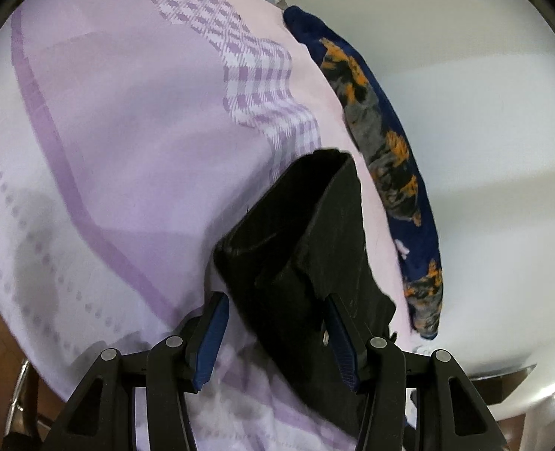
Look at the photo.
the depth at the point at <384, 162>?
431 millimetres

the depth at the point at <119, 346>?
74 millimetres

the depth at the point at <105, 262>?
78 millimetres

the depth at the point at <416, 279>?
576 millimetres

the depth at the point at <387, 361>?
63 millimetres

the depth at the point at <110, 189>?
84 millimetres

